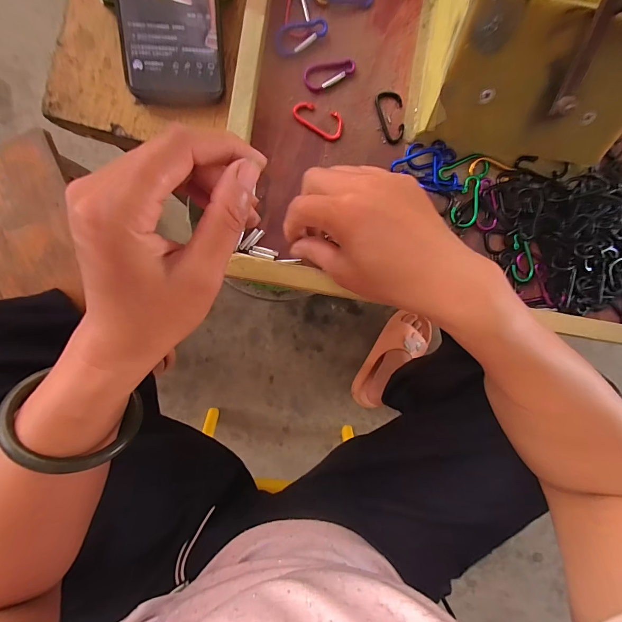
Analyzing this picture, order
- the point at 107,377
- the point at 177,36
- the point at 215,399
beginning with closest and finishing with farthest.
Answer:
the point at 107,377, the point at 177,36, the point at 215,399

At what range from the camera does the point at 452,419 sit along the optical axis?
0.431 metres

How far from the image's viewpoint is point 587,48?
0.731 feet

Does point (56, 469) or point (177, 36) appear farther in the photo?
point (177, 36)

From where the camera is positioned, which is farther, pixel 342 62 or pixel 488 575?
pixel 488 575

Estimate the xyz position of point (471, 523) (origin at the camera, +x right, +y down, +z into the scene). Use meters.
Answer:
(0.185, 0.245, 0.389)

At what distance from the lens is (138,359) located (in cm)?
17.6

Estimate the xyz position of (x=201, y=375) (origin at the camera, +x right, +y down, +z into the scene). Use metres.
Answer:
(-0.255, 0.150, 0.787)

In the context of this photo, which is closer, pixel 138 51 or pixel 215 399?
pixel 138 51

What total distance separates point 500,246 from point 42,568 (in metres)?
0.420

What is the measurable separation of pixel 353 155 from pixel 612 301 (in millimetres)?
274

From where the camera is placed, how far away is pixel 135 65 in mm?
270

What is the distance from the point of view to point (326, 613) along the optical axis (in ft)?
0.660

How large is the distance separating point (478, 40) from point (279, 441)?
0.796 m

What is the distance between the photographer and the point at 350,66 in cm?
28.5

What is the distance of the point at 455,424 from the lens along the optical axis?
0.427 metres

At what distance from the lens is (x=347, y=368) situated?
0.828 m

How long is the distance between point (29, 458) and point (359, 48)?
0.373 meters

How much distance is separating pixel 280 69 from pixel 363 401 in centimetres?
63.6

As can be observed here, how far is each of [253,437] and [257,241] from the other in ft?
2.104

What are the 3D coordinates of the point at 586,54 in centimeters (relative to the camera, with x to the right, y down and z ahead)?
(18.4, -17.1, 22.5)

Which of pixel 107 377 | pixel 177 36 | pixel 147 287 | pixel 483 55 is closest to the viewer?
pixel 147 287

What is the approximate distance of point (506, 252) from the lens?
30.1 cm
